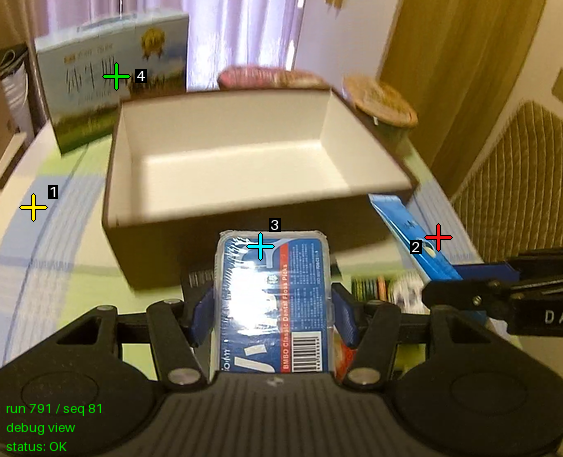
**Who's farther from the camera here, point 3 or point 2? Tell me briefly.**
Point 2 is further away.

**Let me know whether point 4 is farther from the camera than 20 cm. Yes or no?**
Yes

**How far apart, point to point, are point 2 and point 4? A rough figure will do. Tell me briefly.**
Approximately 60 cm.

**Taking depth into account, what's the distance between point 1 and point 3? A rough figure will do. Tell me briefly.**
Just about 44 cm.

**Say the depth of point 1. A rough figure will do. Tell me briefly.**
The depth is 37 cm.

